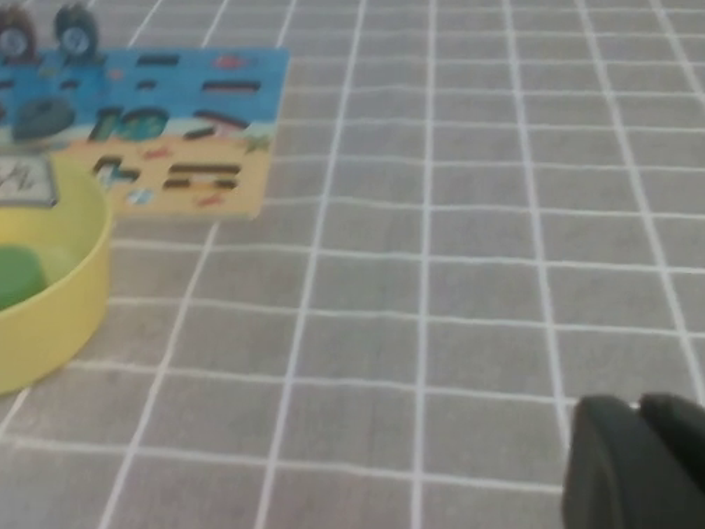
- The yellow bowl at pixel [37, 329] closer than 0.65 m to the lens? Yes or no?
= yes
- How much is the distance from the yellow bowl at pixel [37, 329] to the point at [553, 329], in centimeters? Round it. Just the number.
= 19
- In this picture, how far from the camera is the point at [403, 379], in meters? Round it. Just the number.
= 0.30
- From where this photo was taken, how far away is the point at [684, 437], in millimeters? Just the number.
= 100
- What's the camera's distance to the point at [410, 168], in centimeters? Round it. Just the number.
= 41
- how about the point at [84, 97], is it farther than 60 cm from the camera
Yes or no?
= no
